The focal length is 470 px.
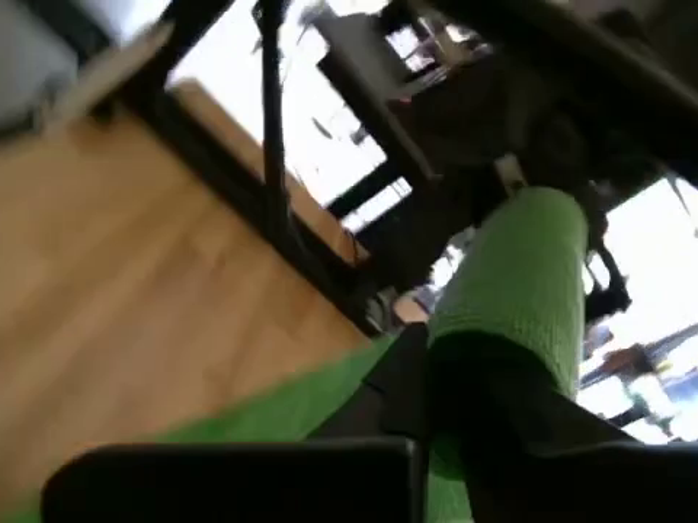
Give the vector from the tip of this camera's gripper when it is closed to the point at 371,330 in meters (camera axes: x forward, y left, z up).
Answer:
(0.551, -0.011, -0.078)

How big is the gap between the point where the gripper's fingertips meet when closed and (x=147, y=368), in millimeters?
339

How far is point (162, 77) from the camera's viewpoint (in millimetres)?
519

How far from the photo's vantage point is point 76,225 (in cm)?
41.4

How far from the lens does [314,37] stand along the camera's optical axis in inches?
32.90

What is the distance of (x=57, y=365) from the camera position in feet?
1.117

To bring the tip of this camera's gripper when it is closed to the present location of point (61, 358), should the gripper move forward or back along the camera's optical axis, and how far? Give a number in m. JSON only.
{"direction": "forward", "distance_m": 0.238}

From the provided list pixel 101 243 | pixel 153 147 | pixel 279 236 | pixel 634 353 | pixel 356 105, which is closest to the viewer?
pixel 101 243

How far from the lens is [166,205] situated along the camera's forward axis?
1.665 feet

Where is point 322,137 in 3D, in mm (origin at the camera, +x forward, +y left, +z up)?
(2440, 130, 637)

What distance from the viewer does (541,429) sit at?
2.32 inches

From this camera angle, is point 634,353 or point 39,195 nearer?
point 39,195

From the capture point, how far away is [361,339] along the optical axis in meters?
0.642

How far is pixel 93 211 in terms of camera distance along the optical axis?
1.428 feet

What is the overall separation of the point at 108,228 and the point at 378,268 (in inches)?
12.46

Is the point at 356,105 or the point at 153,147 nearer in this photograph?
the point at 153,147

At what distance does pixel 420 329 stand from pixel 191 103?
0.617 m

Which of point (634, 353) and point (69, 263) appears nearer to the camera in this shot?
point (69, 263)

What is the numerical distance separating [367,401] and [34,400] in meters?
0.328

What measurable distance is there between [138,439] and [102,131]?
0.313 m

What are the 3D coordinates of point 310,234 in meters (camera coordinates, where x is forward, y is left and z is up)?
(0.661, 0.051, 0.037)

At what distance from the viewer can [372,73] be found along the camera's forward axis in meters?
0.891

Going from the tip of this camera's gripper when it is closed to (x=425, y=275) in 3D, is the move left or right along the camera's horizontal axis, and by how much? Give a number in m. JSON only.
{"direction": "right", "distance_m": 0.079}

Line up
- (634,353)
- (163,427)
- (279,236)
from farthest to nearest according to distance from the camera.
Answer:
(634,353)
(279,236)
(163,427)

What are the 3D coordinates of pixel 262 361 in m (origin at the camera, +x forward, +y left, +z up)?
(0.485, 0.085, -0.100)

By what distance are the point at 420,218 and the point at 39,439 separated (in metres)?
0.428

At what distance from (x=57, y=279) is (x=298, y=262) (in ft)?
0.945
